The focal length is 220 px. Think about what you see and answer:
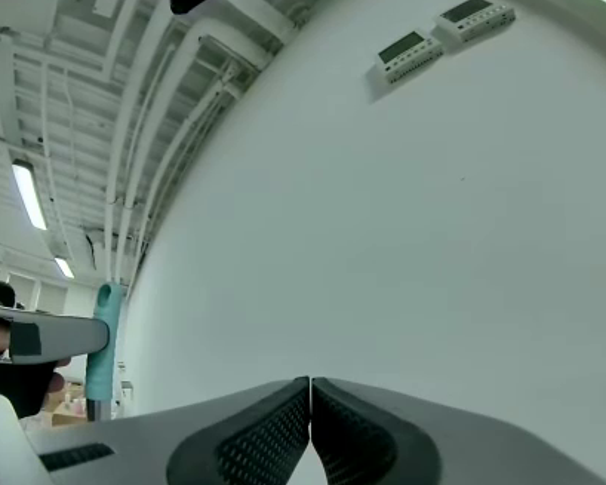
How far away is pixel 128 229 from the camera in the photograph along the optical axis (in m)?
2.109

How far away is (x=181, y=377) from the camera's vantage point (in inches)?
19.79

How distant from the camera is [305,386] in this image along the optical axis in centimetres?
8.9

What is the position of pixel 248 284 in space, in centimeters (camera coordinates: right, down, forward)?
(-9.3, 7.0, 37.0)

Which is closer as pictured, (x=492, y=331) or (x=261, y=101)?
(x=492, y=331)

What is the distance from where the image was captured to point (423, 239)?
180mm

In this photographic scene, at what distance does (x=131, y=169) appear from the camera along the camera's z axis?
54.57 inches

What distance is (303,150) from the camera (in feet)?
1.236

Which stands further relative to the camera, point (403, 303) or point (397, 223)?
point (397, 223)

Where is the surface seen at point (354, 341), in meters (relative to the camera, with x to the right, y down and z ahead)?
(0.049, 0.092, 0.194)

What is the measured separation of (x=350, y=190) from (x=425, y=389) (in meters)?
0.217

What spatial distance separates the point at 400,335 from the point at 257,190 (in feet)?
1.284

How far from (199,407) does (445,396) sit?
0.528 ft

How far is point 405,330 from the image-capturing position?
165 mm

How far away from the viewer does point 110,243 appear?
7.279 ft

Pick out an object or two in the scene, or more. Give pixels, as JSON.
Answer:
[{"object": "teal handle", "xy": [101, 370]}]

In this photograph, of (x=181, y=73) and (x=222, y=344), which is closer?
(x=222, y=344)

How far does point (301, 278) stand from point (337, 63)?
1.484ft
